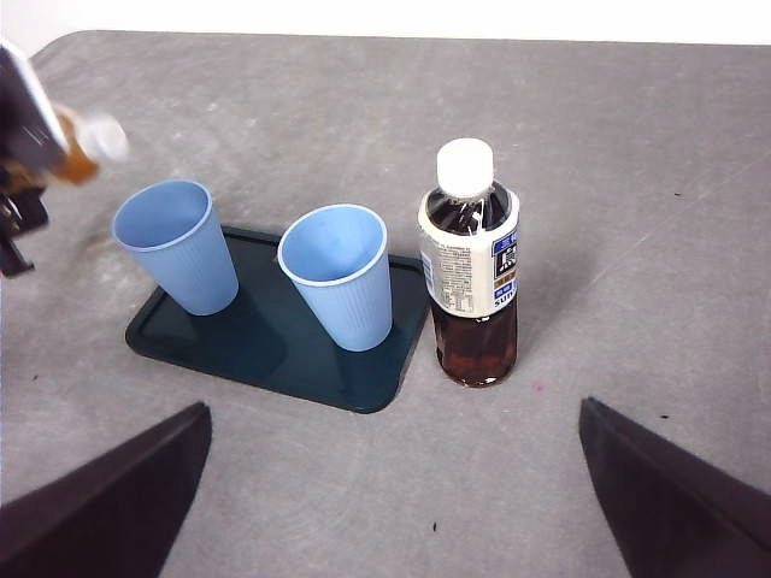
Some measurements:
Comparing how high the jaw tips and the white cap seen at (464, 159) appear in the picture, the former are lower.
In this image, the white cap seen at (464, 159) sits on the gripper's right.
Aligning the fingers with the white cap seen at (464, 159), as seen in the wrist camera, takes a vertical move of 3.1 cm up.
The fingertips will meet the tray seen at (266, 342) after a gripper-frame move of 11.4 cm to the left, 14.8 cm down and 32.7 cm forward.
